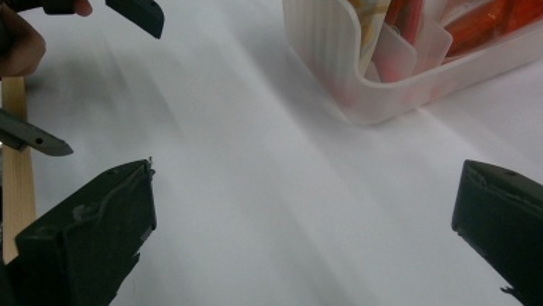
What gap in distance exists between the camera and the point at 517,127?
8.77 inches

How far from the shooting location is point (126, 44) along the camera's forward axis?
0.290m

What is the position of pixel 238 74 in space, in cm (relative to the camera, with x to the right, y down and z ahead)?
(-2.8, -6.8, 26.4)

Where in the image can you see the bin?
(372, 69)

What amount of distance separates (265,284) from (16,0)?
0.215m

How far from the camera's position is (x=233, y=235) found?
187mm

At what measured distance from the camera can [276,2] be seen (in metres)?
0.323

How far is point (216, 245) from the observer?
0.184 meters

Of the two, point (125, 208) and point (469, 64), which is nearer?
point (125, 208)

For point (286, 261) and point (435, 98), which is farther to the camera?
point (435, 98)

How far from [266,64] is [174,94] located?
83 millimetres

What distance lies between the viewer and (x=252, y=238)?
0.186m

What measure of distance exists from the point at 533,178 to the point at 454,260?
8.8 centimetres

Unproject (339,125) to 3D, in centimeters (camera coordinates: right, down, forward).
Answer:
(5.2, -2.1, 23.0)

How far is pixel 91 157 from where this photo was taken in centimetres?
22.2

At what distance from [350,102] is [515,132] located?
12.8 centimetres

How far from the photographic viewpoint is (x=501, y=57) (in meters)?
0.218

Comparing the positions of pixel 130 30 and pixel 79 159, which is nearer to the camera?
pixel 79 159
